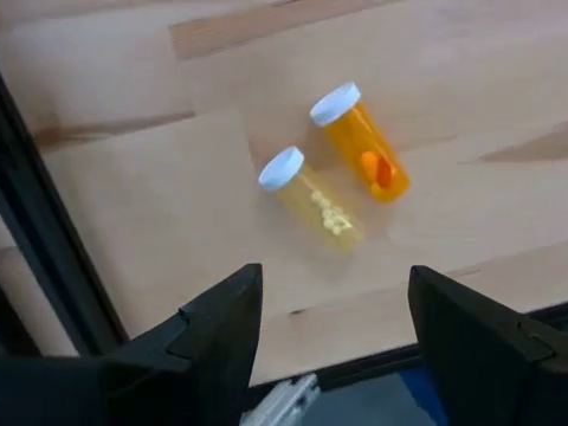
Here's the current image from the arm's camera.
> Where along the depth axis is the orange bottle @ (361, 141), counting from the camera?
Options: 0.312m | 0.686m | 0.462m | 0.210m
0.210m
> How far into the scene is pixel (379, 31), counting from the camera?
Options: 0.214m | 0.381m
0.214m
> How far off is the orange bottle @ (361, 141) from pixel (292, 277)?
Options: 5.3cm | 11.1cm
11.1cm
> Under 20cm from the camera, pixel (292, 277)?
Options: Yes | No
No
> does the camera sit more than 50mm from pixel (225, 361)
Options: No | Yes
Yes
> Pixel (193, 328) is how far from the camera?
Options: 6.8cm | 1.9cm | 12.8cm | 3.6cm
6.8cm
